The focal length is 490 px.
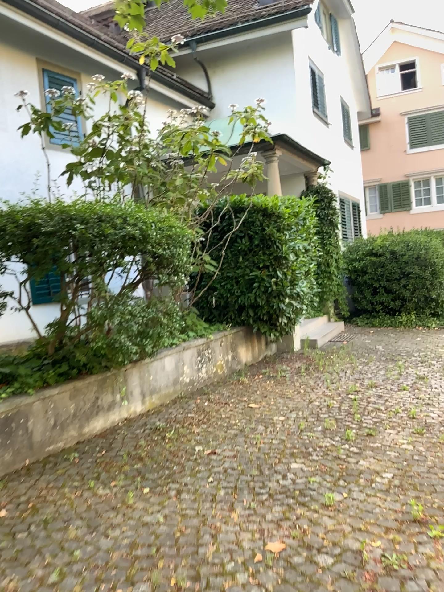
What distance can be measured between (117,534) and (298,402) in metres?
2.72

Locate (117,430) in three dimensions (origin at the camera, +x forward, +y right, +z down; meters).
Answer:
(4.31, -0.90, 1.23)

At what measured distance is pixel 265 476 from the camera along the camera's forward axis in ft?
10.7

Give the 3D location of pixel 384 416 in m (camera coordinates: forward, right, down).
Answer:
(4.42, 1.46, 1.13)

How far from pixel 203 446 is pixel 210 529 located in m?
1.27

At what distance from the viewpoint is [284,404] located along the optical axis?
4.89m

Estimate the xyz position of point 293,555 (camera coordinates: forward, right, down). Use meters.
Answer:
(2.33, 0.34, 1.25)

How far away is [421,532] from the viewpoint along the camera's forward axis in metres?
2.49

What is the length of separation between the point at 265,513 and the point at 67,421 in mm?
1989

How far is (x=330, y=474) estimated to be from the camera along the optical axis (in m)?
3.25

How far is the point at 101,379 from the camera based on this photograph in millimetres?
4434

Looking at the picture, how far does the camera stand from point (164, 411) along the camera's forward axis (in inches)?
188

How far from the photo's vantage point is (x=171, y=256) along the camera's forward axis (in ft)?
14.6

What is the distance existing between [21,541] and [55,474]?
87cm

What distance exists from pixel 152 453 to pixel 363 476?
1525 millimetres

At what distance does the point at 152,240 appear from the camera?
4.15 m

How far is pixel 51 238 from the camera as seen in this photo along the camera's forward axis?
12.2ft
